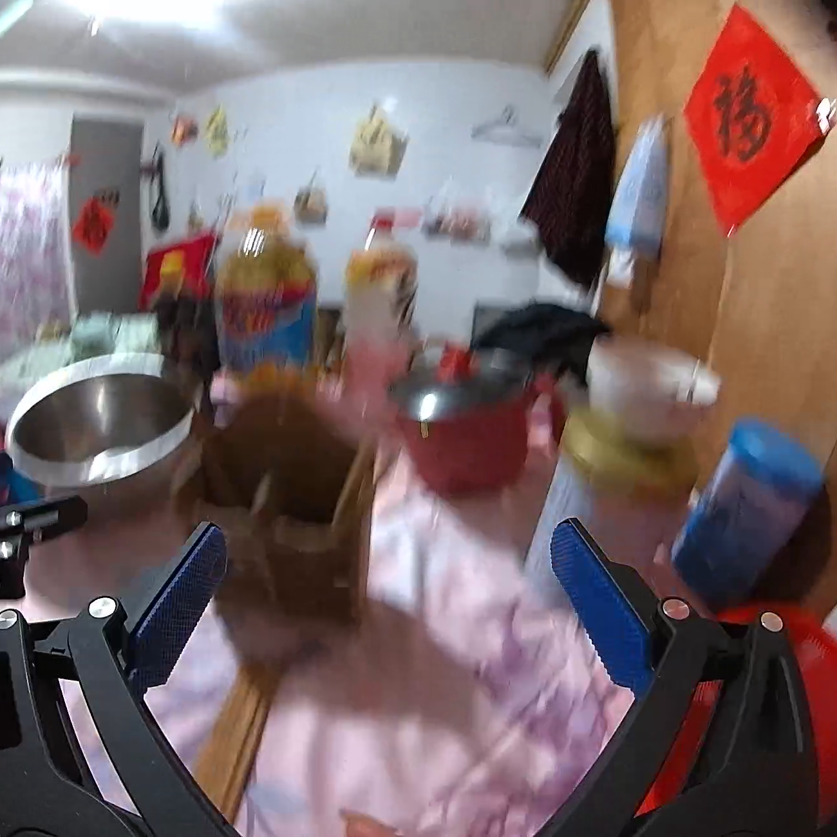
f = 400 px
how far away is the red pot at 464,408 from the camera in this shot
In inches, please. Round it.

That's 16 inches.

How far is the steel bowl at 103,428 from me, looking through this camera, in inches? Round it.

Depth: 19 inches.

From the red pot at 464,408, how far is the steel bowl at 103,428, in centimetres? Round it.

Approximately 51 centimetres.

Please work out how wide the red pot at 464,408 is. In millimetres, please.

Around 158 millimetres, I'd say.

